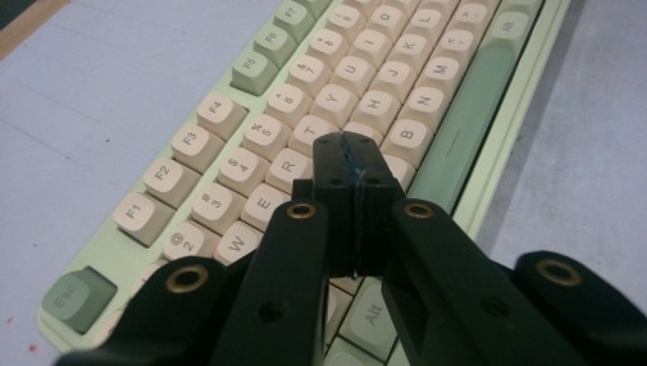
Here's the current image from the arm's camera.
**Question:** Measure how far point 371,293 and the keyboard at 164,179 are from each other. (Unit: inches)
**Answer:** 3.8 inches.

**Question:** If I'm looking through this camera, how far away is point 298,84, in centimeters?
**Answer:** 15.6 centimeters.

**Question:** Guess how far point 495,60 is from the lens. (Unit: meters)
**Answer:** 0.146 meters.

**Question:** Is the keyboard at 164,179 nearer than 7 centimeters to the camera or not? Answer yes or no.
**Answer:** No.

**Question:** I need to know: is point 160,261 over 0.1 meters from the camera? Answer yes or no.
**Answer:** Yes.

